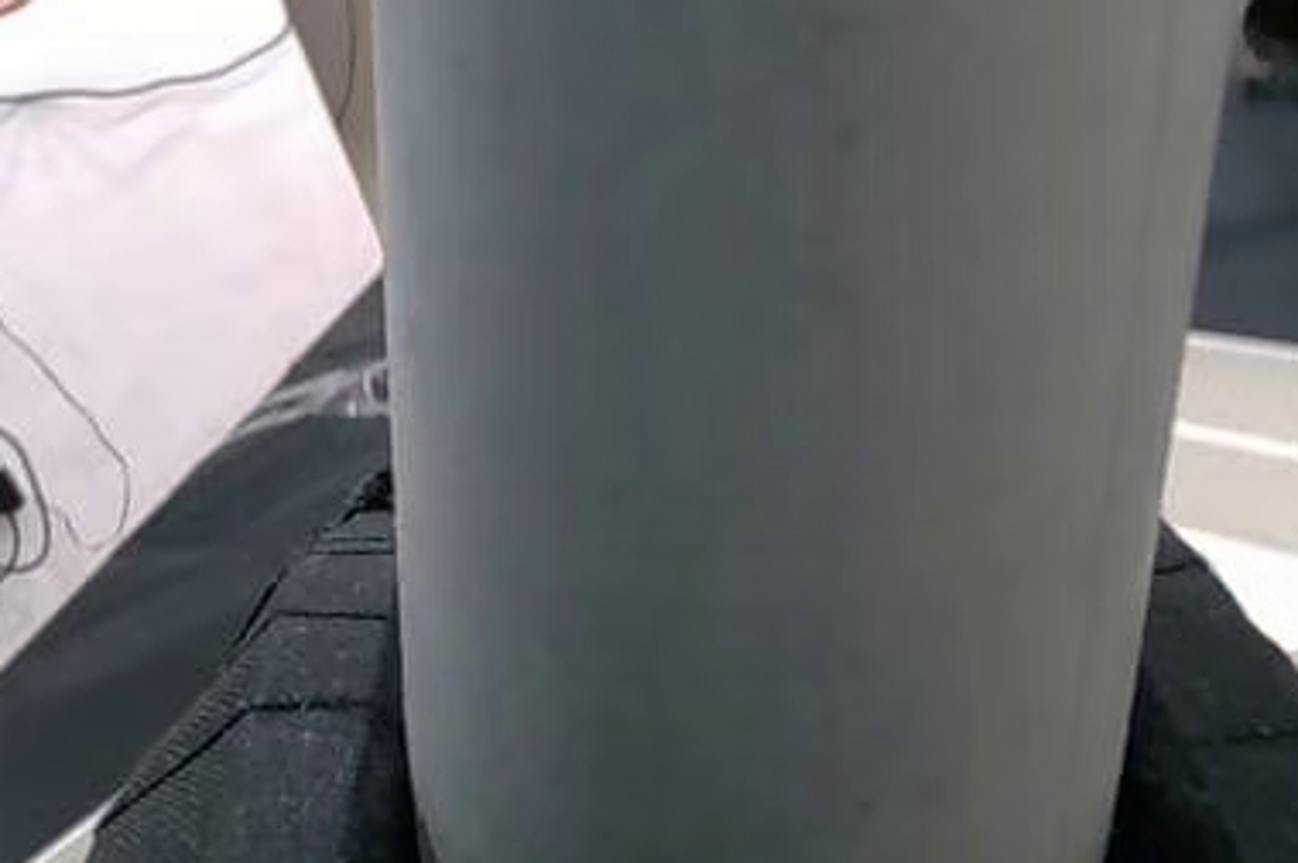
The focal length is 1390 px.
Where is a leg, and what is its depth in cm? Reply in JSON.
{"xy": [806, 227], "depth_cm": 5.3}
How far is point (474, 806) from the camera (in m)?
0.062
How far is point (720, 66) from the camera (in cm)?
5.3
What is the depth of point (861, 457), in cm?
5.4
